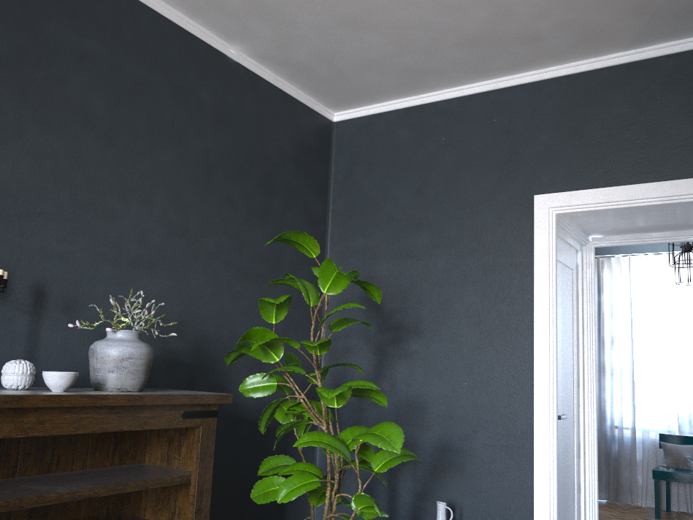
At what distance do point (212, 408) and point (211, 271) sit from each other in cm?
86

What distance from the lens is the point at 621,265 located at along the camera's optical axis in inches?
299

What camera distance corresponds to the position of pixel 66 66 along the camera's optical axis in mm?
2681

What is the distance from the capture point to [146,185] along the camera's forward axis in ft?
9.84

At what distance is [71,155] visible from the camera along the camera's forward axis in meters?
2.68

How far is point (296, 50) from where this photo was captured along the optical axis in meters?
3.54

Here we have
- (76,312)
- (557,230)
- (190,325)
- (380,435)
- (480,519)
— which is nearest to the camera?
(380,435)

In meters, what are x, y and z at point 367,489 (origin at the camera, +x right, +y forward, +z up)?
(0.12, 3.79, -1.35)

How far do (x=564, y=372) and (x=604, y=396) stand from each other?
13.5ft

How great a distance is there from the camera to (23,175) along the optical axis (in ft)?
8.17

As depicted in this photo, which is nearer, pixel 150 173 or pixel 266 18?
pixel 150 173

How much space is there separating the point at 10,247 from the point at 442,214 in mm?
2319

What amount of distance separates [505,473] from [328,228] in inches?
73.0

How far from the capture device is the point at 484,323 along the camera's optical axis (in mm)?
3579

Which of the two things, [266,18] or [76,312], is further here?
[266,18]

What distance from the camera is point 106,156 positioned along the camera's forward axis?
282cm

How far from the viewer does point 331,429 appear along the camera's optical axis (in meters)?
2.79

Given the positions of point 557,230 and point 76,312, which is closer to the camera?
point 76,312

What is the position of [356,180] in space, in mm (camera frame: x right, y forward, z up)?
(66, 4206, 518)

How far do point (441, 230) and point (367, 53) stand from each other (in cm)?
108

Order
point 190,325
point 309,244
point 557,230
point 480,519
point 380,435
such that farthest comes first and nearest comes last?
point 557,230 → point 480,519 → point 190,325 → point 309,244 → point 380,435

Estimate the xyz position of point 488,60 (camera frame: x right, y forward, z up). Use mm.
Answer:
(776, 3554, 1089)

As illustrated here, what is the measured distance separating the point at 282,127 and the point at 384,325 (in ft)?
4.40
